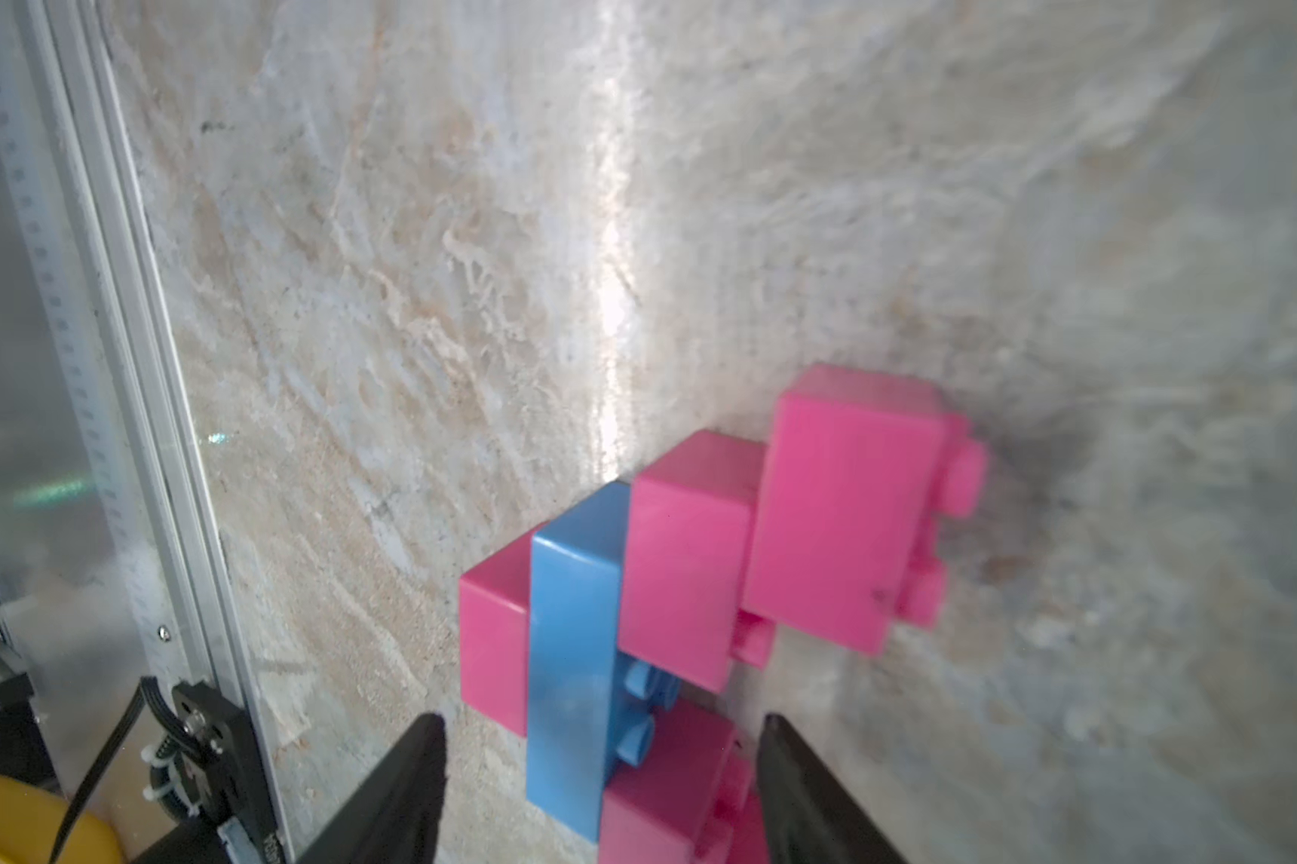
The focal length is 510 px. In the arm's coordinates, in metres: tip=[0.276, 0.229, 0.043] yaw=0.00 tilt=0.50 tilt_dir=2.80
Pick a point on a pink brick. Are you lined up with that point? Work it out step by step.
Pink brick: at (669, 808)
Where the gripper would land: (613, 741)
Error right in the image ≈ 0.010 m
Error up in the image ≈ -0.013 m
Image right, in the arm's axes = (cos(yaw), sin(yaw)) = (cos(0.00), sin(0.00)) = (1.000, 0.000)
Image up, in the arm's axes = (-sin(yaw), cos(yaw)) = (0.000, 1.000)
Move = error right × image right + error up × image up = 0.010 × (1.000, 0.000) + (-0.013) × (0.000, 1.000) = (0.010, -0.013) m
Goal = tip + move = (0.276, 0.229) + (0.010, -0.013) = (0.286, 0.216) m
Length of the move = √(0.010² + (-0.013)²) = 0.016 m
Lined up (within 0.02 m)? 0.016 < 0.02, so yes
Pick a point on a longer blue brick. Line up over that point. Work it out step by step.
Longer blue brick: at (571, 628)
Where the gripper would land: (613, 741)
Error right in the image ≈ -0.009 m
Error up in the image ≈ 0.020 m
Image right, in the arm's axes = (cos(yaw), sin(yaw)) = (cos(0.00), sin(0.00)) = (1.000, 0.000)
Image up, in the arm's axes = (-sin(yaw), cos(yaw)) = (0.000, 1.000)
Move = error right × image right + error up × image up = -0.009 × (1.000, 0.000) + 0.020 × (0.000, 1.000) = (-0.009, 0.020) m
Goal = tip + move = (0.276, 0.229) + (-0.009, 0.020) = (0.267, 0.249) m
Length of the move = √((-0.009)² + 0.020²) = 0.022 m
Lined up to begin with (within 0.02 m)? 0.022 ≥ 0.02, so no
